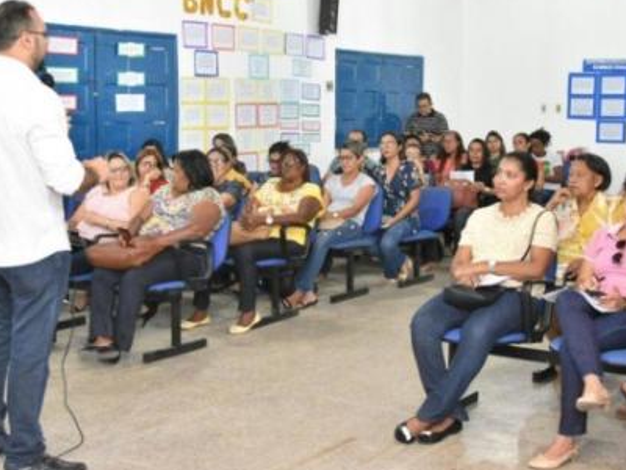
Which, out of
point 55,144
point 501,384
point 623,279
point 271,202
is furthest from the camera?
point 271,202

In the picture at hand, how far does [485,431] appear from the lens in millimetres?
3960

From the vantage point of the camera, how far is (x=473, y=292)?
3.82 meters

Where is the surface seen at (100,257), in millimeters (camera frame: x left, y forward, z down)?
(1121, 5015, 120)

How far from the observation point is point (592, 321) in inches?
143

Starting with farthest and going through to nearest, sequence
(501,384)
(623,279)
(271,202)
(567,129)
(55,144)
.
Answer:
(567,129)
(271,202)
(501,384)
(623,279)
(55,144)

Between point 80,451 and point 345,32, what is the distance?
23.8ft

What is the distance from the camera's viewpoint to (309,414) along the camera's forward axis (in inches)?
165

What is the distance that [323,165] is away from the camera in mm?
10106

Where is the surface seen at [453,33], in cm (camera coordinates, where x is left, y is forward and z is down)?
(-178, 1200, -255)

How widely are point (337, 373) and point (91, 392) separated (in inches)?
48.1

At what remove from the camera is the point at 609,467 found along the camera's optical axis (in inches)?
140

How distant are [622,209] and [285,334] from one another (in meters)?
2.16

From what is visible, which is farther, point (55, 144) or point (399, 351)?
point (399, 351)

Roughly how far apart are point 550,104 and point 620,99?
0.86m

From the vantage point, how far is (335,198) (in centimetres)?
699

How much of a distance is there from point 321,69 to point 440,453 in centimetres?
673

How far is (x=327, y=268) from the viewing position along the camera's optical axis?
7.72 metres

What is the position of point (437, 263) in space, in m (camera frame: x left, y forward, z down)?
(-1.08, 8.22, 0.25)

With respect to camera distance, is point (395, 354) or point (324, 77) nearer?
point (395, 354)

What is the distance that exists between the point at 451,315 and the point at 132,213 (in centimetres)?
238

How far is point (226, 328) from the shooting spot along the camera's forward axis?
232 inches

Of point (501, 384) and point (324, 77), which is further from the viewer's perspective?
point (324, 77)
